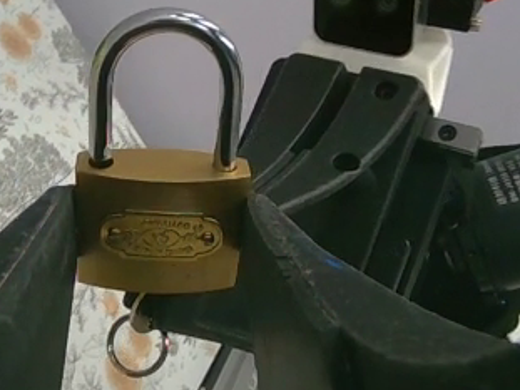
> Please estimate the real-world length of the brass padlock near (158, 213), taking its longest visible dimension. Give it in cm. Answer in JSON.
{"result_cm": 6}
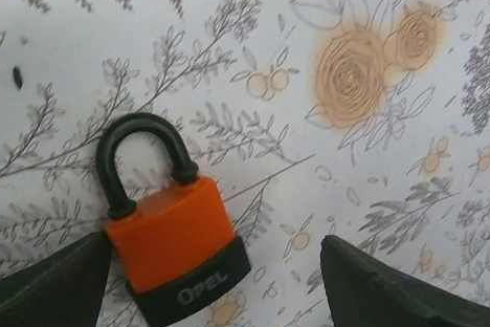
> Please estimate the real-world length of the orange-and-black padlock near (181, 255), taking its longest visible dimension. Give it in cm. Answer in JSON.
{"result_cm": 7}
